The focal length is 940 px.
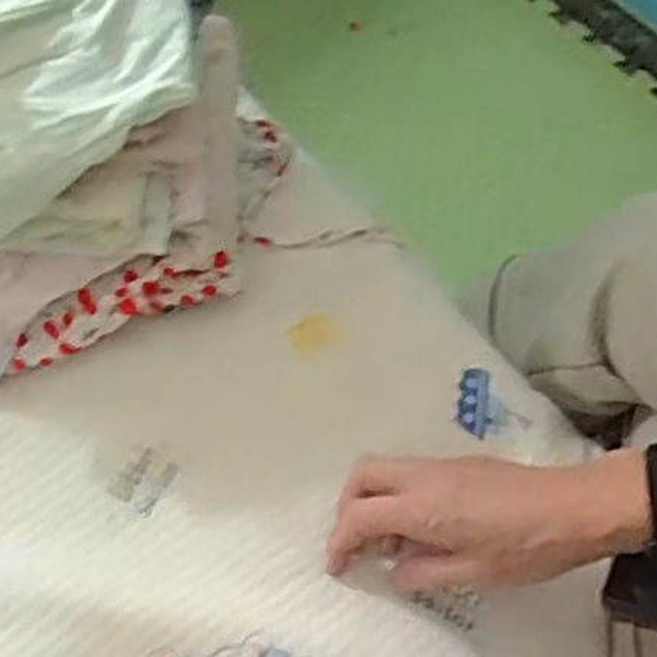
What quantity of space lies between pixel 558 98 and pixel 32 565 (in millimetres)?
1044

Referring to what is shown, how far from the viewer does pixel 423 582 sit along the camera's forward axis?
0.518 meters

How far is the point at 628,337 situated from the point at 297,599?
0.881ft

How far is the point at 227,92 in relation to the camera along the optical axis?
2.024 ft

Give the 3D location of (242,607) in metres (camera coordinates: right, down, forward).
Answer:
(-0.049, 0.158, 0.530)

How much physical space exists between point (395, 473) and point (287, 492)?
72 mm

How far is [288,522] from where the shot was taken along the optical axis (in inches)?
21.98

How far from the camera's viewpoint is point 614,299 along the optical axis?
62.3cm

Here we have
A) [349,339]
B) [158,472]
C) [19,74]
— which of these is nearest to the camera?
[19,74]

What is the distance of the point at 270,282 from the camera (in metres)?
0.625

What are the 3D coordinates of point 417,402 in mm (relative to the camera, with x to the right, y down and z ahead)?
(56, 47, 611)

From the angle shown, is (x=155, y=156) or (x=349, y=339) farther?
(x=349, y=339)

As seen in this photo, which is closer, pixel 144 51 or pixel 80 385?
pixel 144 51

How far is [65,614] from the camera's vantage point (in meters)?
0.520

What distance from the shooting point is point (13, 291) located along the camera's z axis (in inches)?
22.00

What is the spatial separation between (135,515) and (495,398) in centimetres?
24.6

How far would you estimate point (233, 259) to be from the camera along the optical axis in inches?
24.29

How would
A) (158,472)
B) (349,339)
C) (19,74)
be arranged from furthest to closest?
(349,339)
(158,472)
(19,74)

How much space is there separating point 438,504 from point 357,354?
0.458 feet

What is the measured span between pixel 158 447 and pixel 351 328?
152 millimetres

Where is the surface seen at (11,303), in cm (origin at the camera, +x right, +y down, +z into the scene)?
(-19.4, -1.5, 56.0)

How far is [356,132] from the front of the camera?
1.460 m
